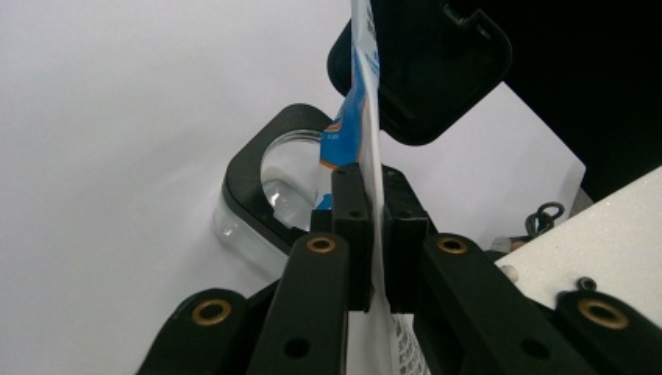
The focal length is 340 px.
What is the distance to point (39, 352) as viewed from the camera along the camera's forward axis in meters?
0.168

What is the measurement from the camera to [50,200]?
0.634 feet

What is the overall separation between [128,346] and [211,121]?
0.506 feet

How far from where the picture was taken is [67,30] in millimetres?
236

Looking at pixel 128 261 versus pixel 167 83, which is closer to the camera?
pixel 128 261

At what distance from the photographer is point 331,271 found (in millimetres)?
66

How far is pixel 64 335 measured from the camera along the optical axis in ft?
0.569

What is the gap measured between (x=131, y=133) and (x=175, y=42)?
0.088 metres

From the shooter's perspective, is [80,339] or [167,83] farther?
[167,83]

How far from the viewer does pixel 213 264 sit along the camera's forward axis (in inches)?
8.44

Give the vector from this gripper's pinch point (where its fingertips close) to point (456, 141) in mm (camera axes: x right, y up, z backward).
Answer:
(121, 50, -240)

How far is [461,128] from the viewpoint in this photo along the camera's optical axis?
36.2cm

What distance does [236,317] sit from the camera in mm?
57

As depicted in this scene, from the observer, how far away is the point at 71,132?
212mm

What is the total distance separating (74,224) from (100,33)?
0.144 metres

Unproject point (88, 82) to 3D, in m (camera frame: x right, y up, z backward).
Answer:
(-0.164, 0.072, -0.227)

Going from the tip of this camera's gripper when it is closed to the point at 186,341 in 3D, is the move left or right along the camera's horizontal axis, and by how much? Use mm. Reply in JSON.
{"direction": "left", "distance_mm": 32}

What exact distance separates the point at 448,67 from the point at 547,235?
0.299 ft

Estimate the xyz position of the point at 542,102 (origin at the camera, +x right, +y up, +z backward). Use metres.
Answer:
(0.371, 0.150, -0.590)

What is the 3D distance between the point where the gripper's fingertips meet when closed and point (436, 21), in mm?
93

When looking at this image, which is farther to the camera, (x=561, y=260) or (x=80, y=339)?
(x=80, y=339)

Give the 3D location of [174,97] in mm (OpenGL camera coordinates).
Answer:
(-115, 66, -248)

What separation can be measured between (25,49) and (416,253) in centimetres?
28.0

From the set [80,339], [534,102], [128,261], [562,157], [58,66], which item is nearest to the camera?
[80,339]

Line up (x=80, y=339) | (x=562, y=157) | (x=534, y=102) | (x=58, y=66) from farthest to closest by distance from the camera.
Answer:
(x=534, y=102), (x=562, y=157), (x=58, y=66), (x=80, y=339)

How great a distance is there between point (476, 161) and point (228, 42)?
26.5 centimetres

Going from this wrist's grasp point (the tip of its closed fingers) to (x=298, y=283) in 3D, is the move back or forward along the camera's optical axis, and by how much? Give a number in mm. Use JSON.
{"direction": "back", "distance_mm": 49}
